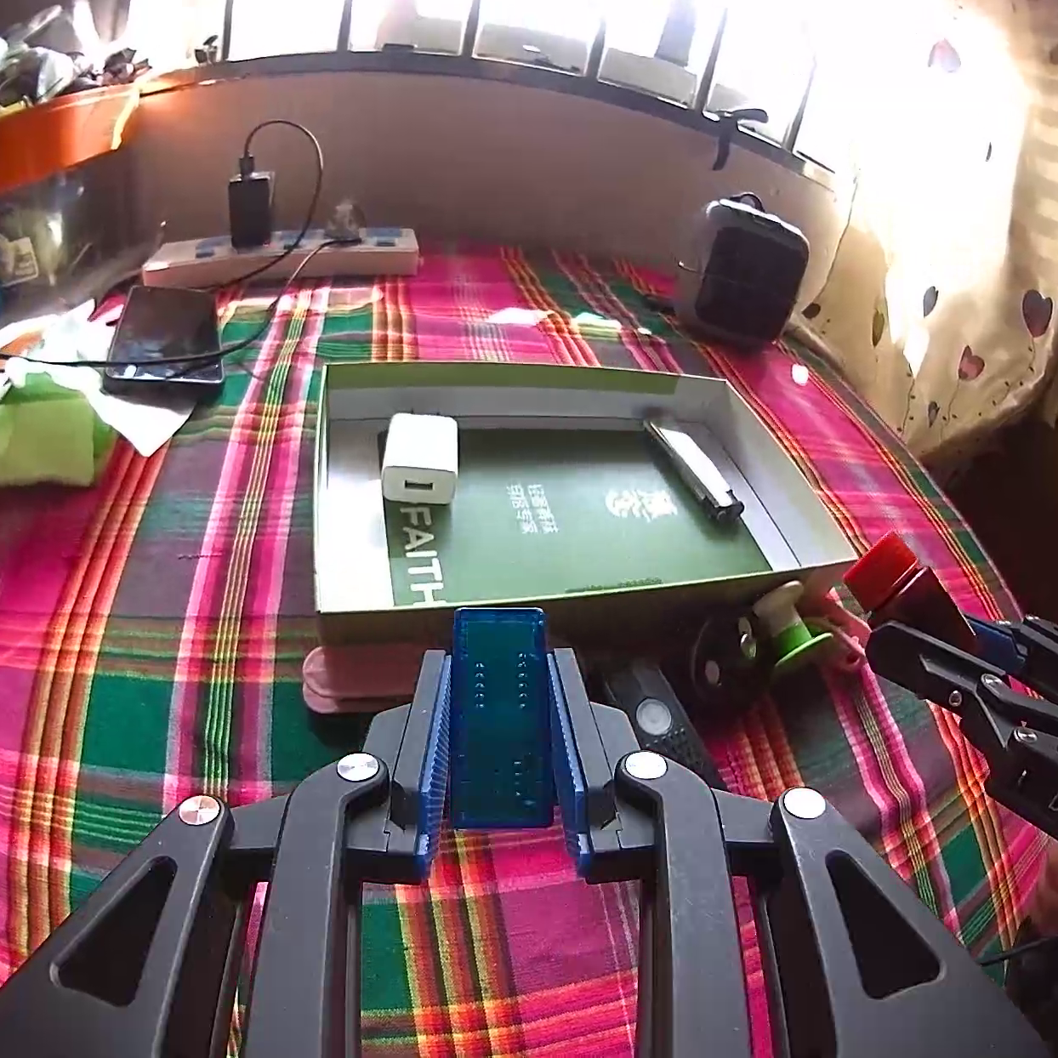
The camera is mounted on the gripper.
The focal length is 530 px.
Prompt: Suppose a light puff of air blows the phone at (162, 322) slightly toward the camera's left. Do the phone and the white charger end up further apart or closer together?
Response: further apart

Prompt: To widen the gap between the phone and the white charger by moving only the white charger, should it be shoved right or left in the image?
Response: right

